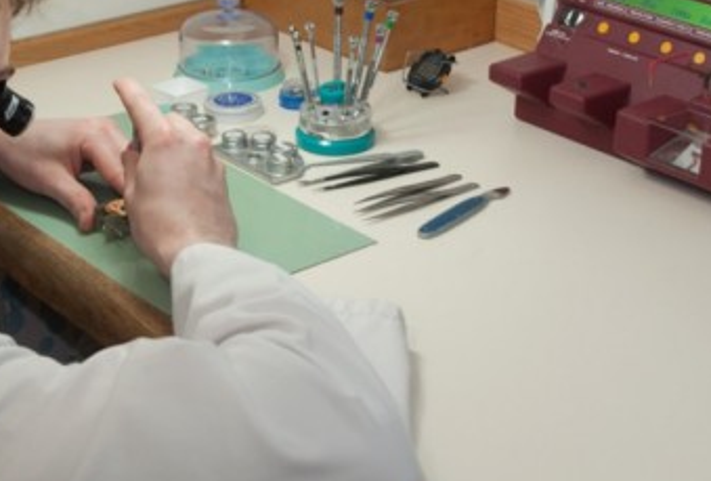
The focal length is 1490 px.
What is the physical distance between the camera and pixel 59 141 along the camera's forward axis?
5.11ft

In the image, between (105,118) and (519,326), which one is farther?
(105,118)

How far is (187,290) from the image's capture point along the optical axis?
119 centimetres

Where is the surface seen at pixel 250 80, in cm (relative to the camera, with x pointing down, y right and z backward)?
(-20, -13, -189)

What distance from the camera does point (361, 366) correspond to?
42.4 inches

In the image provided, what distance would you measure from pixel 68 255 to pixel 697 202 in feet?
2.09

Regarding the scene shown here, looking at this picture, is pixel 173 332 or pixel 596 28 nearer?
pixel 173 332

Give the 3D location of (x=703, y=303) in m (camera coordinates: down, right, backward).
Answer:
(0.05, 0.31, -1.35)

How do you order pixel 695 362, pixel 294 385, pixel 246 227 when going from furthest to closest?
pixel 246 227, pixel 695 362, pixel 294 385

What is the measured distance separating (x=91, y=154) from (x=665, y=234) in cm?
59

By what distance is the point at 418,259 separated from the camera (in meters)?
1.43

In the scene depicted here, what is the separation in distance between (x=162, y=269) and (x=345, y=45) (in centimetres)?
71

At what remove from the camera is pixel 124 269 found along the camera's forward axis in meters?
1.40

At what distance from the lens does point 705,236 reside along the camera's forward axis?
4.86ft

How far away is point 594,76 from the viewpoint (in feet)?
5.52

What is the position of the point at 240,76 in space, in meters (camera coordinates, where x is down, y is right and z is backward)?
(-0.21, -0.15, -1.89)

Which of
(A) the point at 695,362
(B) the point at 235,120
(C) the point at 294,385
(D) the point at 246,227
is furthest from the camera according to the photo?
(B) the point at 235,120

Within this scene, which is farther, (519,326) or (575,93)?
(575,93)

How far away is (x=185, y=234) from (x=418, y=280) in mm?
224

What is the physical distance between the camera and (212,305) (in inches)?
44.8

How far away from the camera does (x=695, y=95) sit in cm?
160

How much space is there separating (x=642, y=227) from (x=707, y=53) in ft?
0.75

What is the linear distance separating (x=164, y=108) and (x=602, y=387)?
0.78 m
